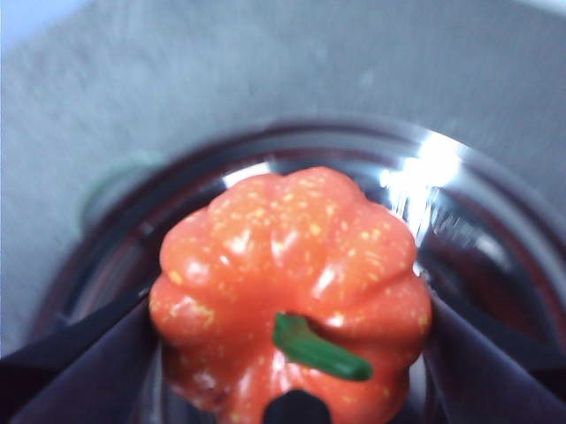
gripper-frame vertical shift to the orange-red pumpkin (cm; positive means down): -2.2
